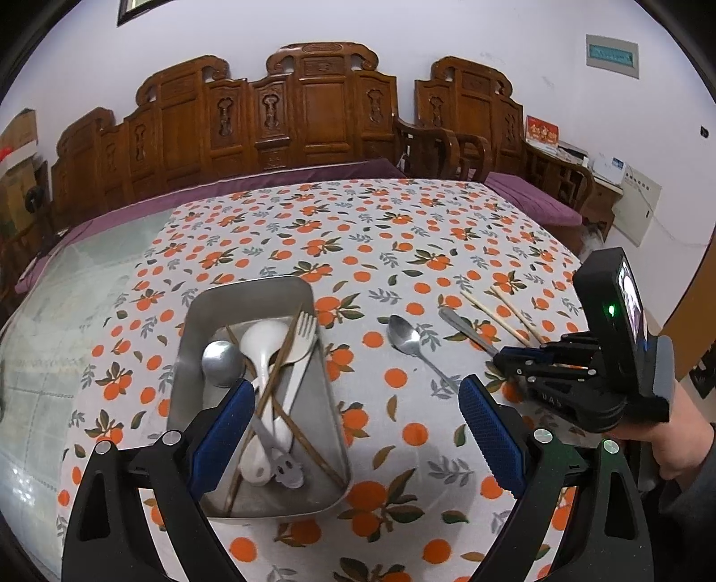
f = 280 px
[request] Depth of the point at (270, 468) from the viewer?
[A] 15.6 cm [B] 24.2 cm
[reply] A
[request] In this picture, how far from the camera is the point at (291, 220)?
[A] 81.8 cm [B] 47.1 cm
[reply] B
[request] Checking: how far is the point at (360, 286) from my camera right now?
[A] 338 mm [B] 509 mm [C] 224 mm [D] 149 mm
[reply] A
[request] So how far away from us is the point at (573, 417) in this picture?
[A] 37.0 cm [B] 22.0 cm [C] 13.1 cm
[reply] C
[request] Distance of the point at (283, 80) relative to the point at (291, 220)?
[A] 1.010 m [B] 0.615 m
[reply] A
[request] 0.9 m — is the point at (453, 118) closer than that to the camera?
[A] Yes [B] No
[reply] B
